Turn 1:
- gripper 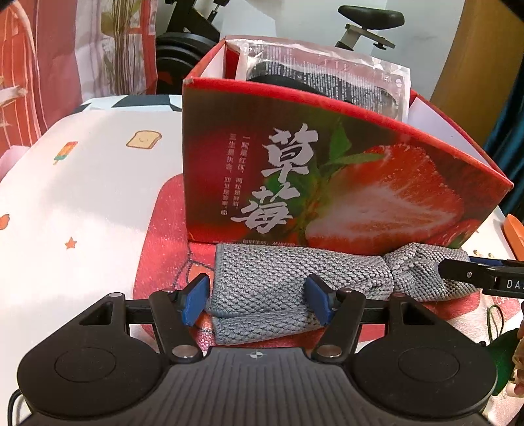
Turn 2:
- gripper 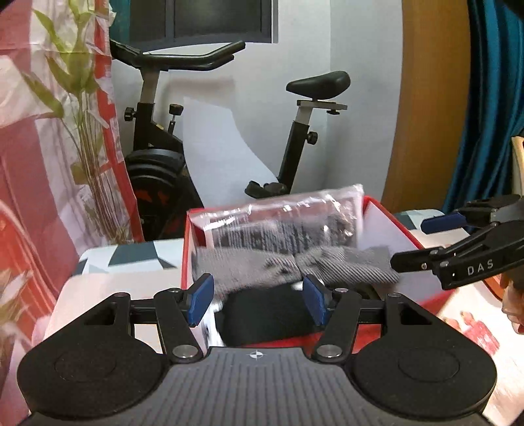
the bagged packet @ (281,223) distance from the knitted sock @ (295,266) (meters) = 0.065
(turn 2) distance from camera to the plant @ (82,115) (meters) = 0.440
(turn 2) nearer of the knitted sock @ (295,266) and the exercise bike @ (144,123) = knitted sock
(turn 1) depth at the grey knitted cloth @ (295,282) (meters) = 0.153
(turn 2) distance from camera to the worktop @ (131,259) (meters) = 0.452
